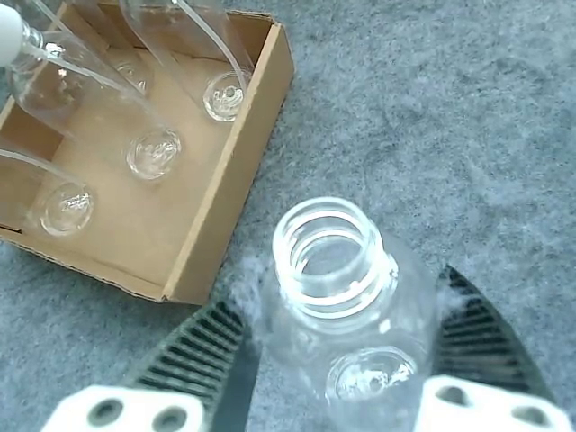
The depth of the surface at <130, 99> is twenty-seven centimetres.
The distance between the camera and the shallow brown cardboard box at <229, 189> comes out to twenty-one centimetres.
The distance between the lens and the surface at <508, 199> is twenty centimetres.
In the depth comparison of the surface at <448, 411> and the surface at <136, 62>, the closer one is the surface at <448, 411>.
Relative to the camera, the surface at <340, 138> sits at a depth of twenty-three centimetres.
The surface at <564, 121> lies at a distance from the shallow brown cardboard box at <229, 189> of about seventeen centimetres.
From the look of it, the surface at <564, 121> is twenty-one centimetres from the camera.
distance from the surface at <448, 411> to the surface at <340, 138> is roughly eighteen centimetres
